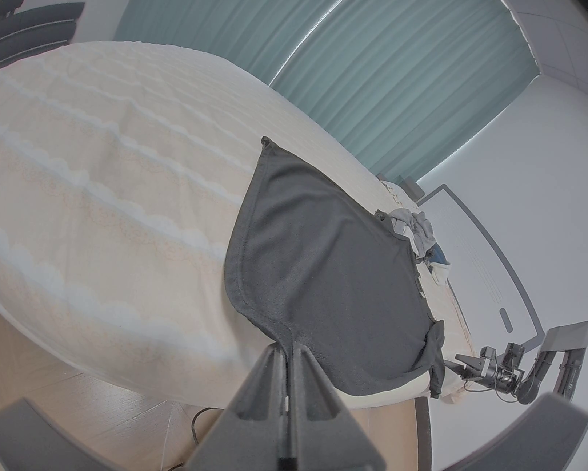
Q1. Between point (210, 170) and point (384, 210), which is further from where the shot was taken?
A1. Point (384, 210)

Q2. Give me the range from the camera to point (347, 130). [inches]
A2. Roughly 61.0 inches

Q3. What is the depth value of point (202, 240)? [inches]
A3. Roughly 5.8 inches

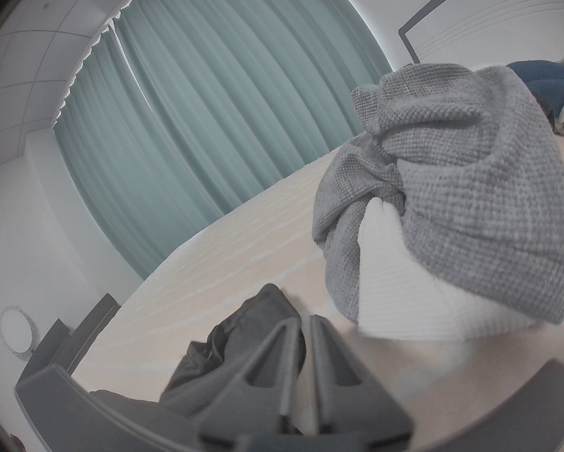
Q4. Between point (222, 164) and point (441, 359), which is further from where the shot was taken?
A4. Point (222, 164)

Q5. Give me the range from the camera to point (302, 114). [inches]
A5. Roughly 44.3 inches

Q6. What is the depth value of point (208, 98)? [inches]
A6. Roughly 43.5 inches

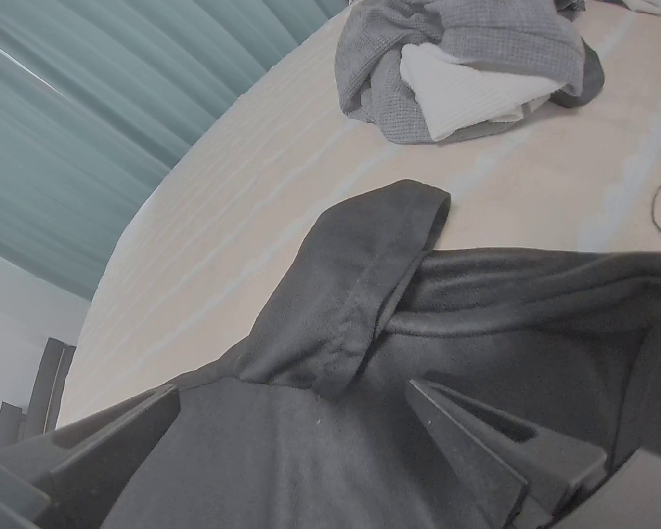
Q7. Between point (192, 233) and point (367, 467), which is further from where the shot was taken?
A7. Point (192, 233)

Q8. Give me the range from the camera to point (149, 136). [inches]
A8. Roughly 40.8 inches

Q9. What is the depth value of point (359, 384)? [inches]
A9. Roughly 4.6 inches

